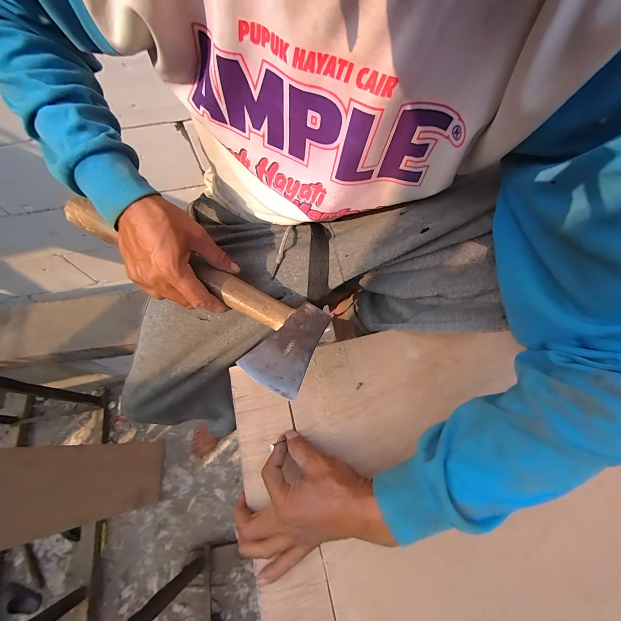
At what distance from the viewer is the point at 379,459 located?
334 millimetres

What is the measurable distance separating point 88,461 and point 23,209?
1.674 metres

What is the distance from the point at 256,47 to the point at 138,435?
258.2 cm

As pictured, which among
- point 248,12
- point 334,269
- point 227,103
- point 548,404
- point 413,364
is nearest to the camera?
point 248,12

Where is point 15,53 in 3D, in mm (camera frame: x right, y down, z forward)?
(-255, -223, 243)

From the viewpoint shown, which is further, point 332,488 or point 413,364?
point 413,364

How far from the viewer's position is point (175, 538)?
6.469ft

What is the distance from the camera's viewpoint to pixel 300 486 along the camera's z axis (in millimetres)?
268

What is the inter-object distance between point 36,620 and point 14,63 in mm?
2682

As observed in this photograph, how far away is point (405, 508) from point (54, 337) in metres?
0.653

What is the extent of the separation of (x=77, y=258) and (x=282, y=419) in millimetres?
1195

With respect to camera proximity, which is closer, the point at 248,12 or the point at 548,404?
the point at 248,12

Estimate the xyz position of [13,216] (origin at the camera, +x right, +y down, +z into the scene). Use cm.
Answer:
(-93.3, -29.6, 88.1)

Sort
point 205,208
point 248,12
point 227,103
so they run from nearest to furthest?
point 248,12 < point 227,103 < point 205,208

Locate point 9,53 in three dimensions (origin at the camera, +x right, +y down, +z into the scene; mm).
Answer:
(-260, -222, 243)

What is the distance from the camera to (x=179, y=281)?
279 mm

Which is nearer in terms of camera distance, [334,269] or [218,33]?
[218,33]

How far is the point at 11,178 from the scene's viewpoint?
811mm

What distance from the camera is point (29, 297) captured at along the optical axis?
1.231 m

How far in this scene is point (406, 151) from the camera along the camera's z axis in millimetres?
232

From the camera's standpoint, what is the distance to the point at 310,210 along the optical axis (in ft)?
0.994

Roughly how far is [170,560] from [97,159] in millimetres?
2631

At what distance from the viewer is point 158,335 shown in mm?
438
